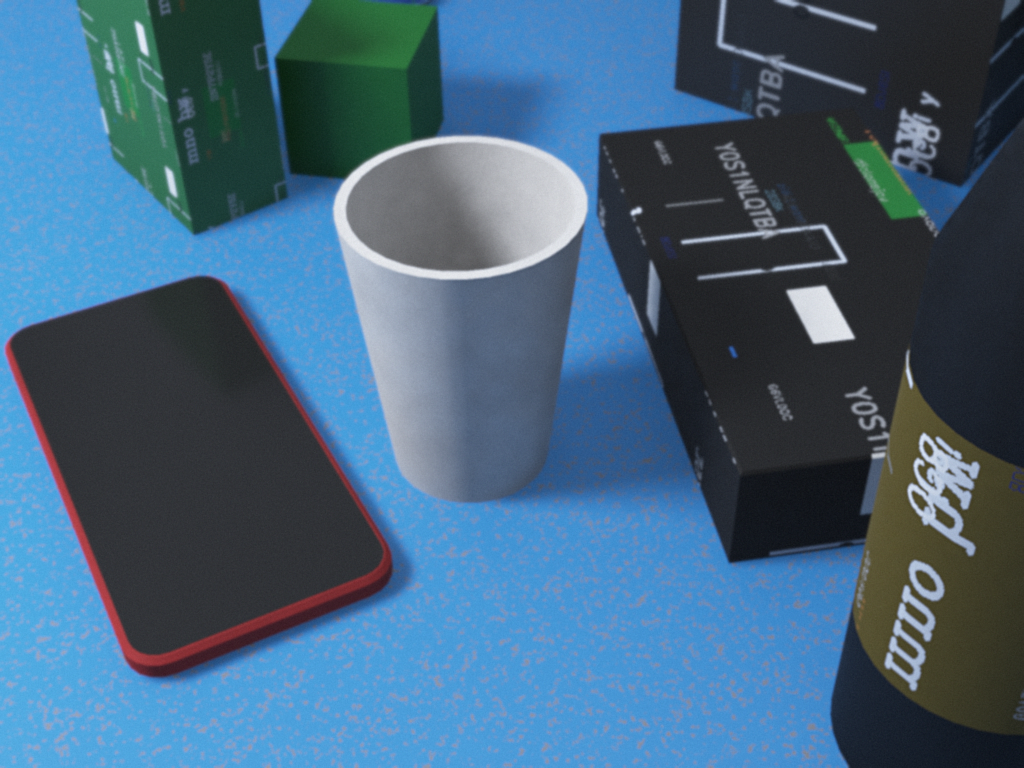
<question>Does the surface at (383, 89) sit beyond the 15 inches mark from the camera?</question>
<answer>yes</answer>
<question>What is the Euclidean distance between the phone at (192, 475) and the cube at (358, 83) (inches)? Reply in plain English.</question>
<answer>It comes to 6.8 inches.</answer>
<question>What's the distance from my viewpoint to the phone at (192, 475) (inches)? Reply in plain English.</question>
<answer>Estimated at 16.0 inches.</answer>
